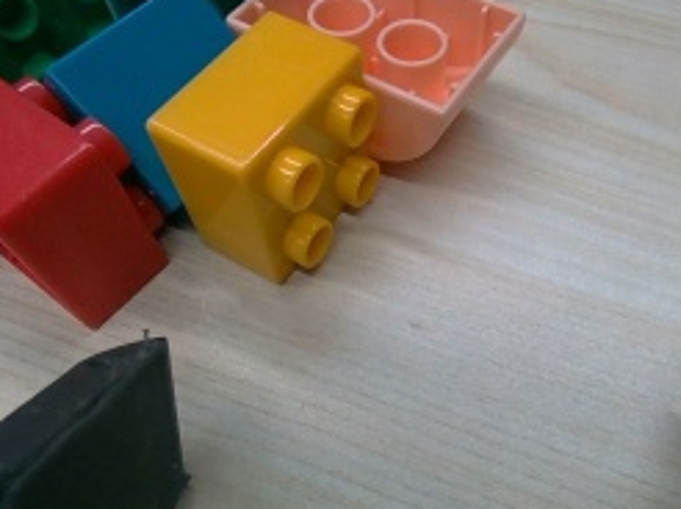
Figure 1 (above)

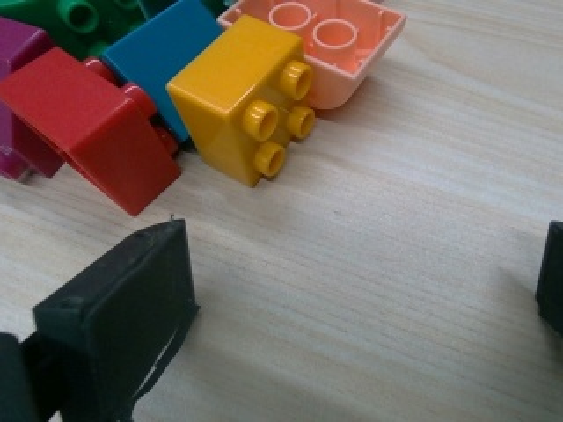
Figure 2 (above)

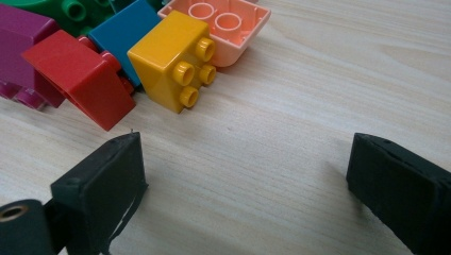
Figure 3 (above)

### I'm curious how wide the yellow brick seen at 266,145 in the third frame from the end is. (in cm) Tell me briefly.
I'd estimate 4.0 cm.

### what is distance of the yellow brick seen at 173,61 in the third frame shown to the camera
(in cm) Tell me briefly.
I'd estimate 8.9 cm.

